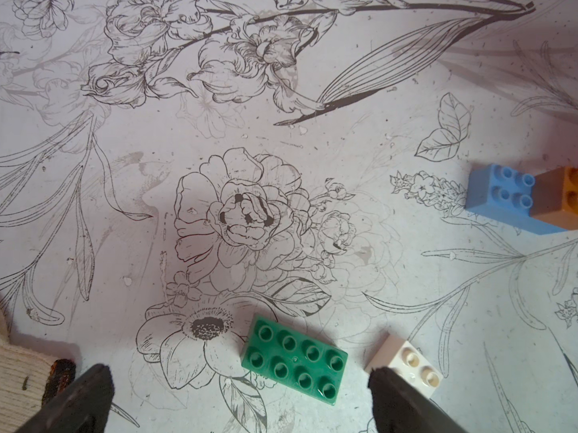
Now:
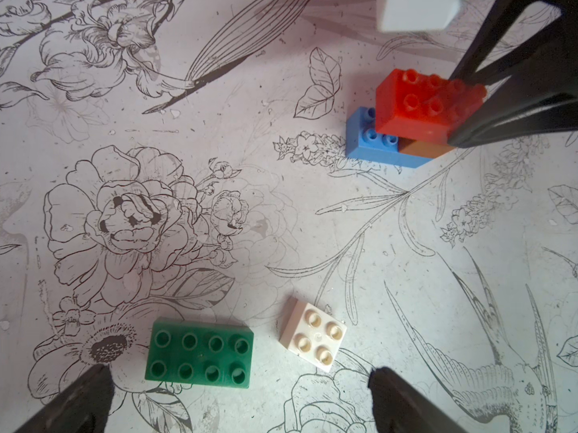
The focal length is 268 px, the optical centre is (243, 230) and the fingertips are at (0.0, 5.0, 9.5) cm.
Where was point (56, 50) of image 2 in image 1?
[211, 57]
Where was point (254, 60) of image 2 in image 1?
[385, 94]
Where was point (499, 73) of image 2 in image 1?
out of view
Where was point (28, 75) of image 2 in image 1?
[186, 74]
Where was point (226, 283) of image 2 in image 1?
[322, 298]
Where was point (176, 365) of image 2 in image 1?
[274, 362]
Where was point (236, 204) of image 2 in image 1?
[344, 226]
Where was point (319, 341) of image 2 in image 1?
[412, 382]
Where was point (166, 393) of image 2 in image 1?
[249, 385]
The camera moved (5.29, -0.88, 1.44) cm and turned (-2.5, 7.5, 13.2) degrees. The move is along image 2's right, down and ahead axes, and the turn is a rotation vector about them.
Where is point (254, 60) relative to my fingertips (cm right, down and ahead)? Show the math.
In image 1: (385, 94)
Lens distortion: small
With the camera's turn undone = (385, 94) rotated by (2.5, -7.5, -13.2) degrees = (312, 62)
Shift in x = 312 − 254 = 58 px
Pixels from centre = 312 − 243 = 69 px
Depth = (focal length × move right − pixels from centre × move ahead) ÷ shift = (268 × 5.29 − 69 × 1.44) ÷ 58 = (1417.72 − 99.36) ÷ 58 = 1318.36 ÷ 58 = 22.7 cm
Right of the camera ≈ 1.0 cm
Down from the camera ≈ -13.5 cm
From the fingertips = (right, down, depth) − fingertips = (1.0, -13.5, 22.7) − (0.0, 5.0, 9.5) = (1.0, -18.5, 13.2) cm
If I closed now, would that point be between the fingertips? no
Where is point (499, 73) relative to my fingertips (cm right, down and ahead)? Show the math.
In image 1: out of view, so can't triangulate
Depth by eye ≈ 16.5 cm
Right of the camera ≈ 15.8 cm
Down from the camera ≈ -9.1 cm
From the fingertips = (right, down, depth) − fingertips = (15.8, -9.1, 16.5) − (0.0, 5.0, 9.5) = (15.8, -14.1, 7.0) cm
If I closed now, would that point be between the fingertips? no
